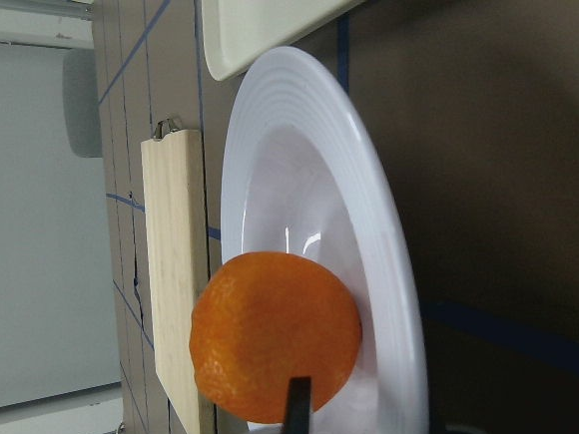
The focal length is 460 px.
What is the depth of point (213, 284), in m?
0.17
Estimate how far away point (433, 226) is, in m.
0.17
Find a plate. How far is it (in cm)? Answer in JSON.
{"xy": [307, 194], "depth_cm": 22.5}
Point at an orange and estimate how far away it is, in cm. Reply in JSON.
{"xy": [276, 318], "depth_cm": 16.0}
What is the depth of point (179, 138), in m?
0.44
